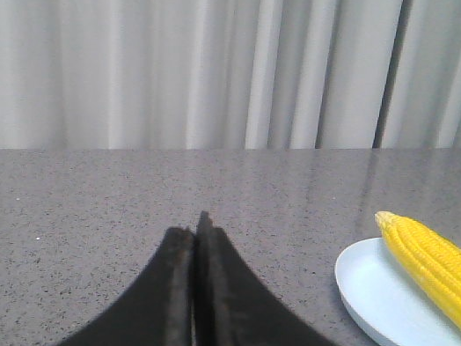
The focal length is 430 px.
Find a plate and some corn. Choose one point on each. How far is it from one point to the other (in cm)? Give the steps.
Plate: pixel (384, 302), depth ~ 38.7 cm
Corn: pixel (437, 265), depth ~ 37.7 cm
Offset in the image plane ~ 5.4 cm
Depth offset = 38.7 - 37.7 = 1.0 cm
Distance = sqrt(offset in the image plane**2 + depth offset**2) = sqrt(5.4**2 + 1.0**2) = 5.5 cm
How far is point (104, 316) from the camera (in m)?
0.071
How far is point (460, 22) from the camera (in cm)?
76.0
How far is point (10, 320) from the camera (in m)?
0.349
